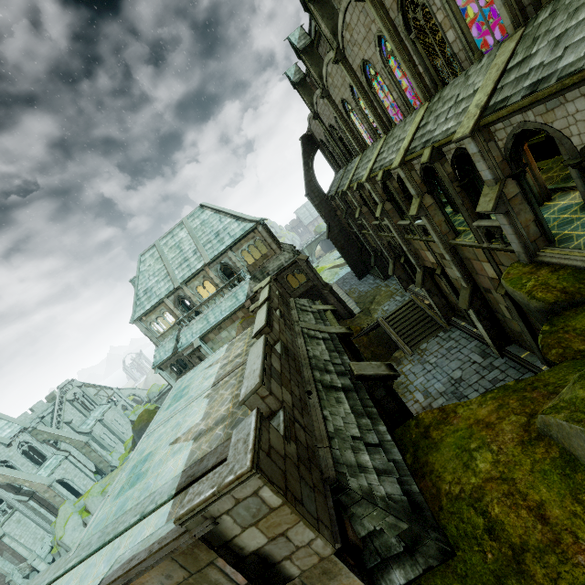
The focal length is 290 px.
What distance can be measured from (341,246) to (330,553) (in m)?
38.2

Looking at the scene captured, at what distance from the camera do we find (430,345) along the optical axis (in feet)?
80.9

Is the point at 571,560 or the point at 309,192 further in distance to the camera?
the point at 309,192

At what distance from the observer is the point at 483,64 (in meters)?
11.3

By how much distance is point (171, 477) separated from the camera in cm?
912

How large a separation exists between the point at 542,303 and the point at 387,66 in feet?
52.4

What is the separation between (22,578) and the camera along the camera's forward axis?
33.3 meters

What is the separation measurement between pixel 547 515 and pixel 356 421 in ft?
12.8

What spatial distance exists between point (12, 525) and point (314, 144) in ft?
189

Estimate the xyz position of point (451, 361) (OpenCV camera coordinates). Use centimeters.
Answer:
(1178, 513, 2173)

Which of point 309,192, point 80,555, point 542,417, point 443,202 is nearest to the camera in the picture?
point 542,417

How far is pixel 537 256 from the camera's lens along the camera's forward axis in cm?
1123

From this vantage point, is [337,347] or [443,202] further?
[443,202]

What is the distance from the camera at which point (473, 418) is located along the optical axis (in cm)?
620

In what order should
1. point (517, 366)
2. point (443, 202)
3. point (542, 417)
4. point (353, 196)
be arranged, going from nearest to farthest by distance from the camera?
point (542, 417) < point (517, 366) < point (443, 202) < point (353, 196)

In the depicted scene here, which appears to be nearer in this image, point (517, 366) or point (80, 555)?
point (80, 555)

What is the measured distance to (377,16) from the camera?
47.8 ft

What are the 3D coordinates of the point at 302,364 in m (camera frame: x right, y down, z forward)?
(0.33, 2.45, 10.00)

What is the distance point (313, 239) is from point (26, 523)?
212 feet

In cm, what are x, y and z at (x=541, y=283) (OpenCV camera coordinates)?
(872, -30, 1023)

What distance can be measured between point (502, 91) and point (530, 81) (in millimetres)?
1273

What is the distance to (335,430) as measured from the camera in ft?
22.9

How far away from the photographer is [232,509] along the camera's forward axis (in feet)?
13.3
